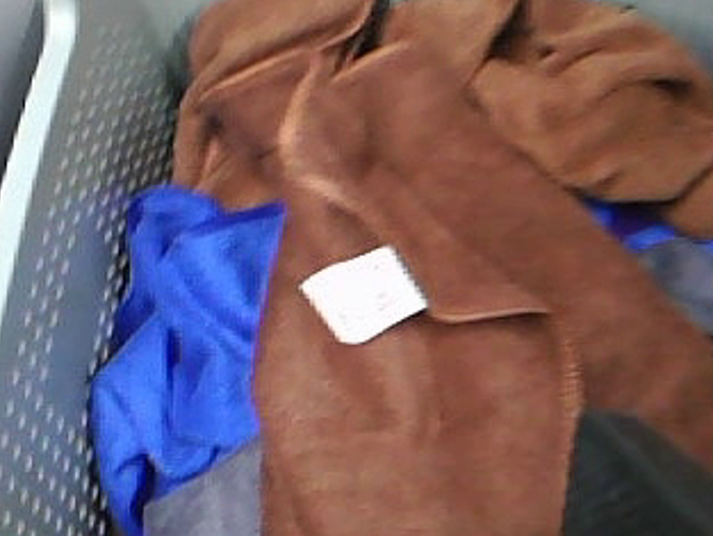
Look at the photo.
[INFO] camera depth of the small white tag located at (361, 293): 37 cm.
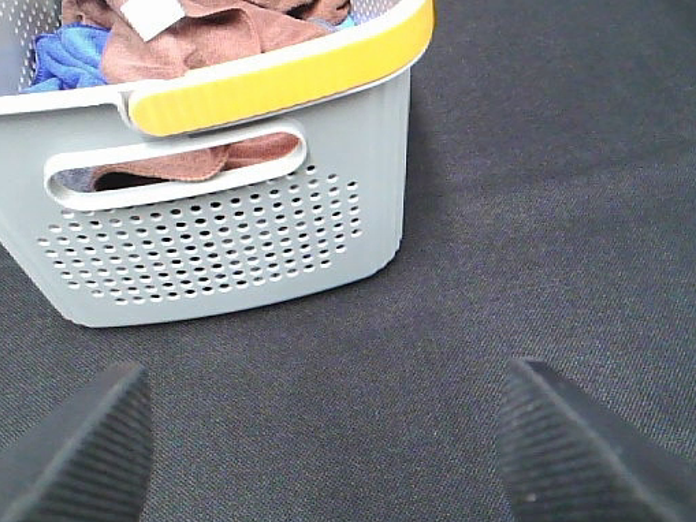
[INFO] camera depth of point (93, 312): 41 cm.
